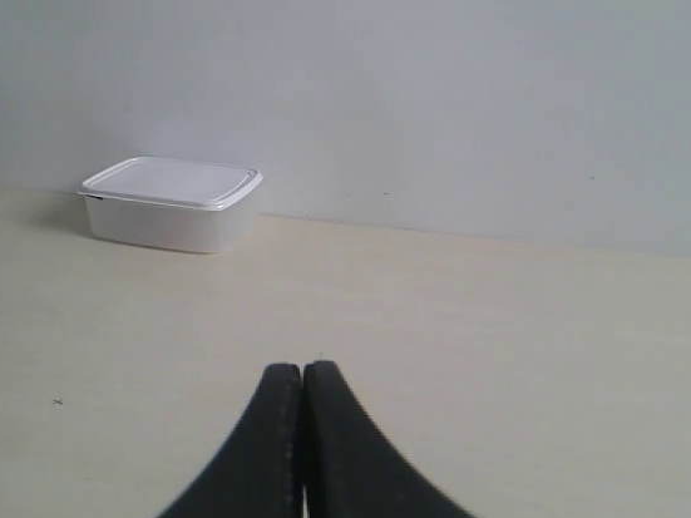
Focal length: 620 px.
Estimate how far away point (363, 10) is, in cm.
64.8
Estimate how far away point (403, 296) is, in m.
0.599
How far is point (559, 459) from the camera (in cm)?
40.5
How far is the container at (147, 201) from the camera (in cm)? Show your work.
Physical size: about 20.0 cm
Opposite edges: (79, 192), (254, 214)
Size in pixels = sqrt((254 - 79)^2 + (214 - 192)^2) = 176 px
Distance = focal length * physical size / size in pixels = 620 * 20.0 / 176 = 70.5 cm
